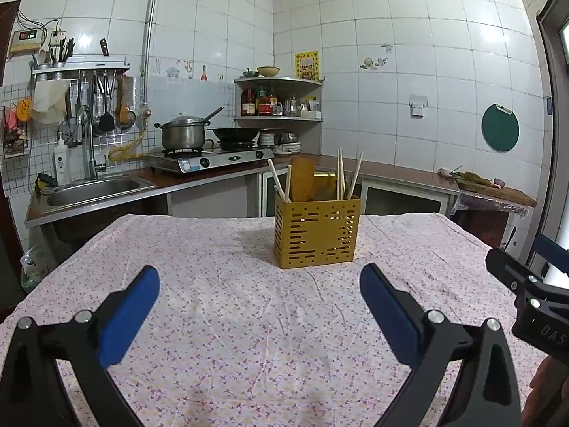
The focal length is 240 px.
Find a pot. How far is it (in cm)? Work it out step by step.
Location: (183, 133)
Opposite edges: (188, 115), (195, 149)
Apparent size = √((195 - 188)² + (149 - 115)²) = 35 px
True size ≈ 18.1 cm
Depth = focal length × true size / apparent size = 240 × 18.1 / 35 = 124.1 cm
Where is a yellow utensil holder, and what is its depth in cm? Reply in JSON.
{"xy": [313, 233], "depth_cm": 42.6}
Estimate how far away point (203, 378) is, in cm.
20.7
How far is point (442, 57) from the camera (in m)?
1.185
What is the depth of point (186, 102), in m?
1.577
